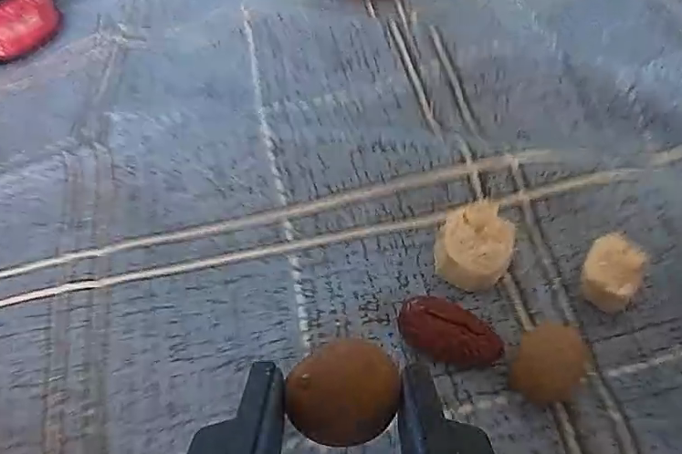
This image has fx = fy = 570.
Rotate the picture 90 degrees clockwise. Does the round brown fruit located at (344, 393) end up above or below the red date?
Above
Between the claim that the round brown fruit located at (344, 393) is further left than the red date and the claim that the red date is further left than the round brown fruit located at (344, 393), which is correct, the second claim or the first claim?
The first claim
